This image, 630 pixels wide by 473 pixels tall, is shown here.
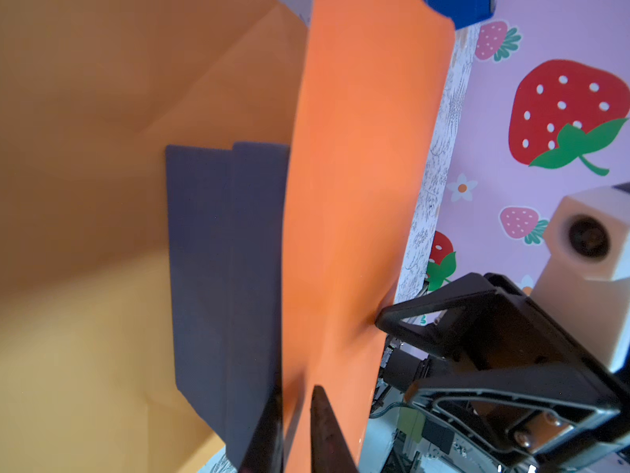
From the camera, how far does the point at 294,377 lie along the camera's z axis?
0.090m

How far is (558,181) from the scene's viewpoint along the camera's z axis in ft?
1.870

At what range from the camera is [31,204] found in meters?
0.083

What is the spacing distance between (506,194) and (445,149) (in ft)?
0.630

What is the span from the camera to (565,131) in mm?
556

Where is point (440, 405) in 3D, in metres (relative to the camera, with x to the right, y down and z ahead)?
(0.066, 0.084, 0.141)

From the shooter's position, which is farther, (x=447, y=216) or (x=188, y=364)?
(x=447, y=216)

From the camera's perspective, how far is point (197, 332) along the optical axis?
0.121 metres

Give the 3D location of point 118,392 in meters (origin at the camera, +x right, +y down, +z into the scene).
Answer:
(-0.095, 0.071, 0.119)

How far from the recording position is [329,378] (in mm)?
120

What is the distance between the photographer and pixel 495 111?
60.9 cm

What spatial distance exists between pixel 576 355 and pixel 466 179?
23.06 inches

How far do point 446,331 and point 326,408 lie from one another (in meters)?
0.153

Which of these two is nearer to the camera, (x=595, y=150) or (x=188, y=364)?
(x=188, y=364)

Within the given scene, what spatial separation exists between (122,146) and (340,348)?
4.93 inches

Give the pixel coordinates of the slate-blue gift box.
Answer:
[219,266]

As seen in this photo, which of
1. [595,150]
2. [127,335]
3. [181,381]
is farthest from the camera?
[595,150]

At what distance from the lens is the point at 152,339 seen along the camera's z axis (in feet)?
0.422
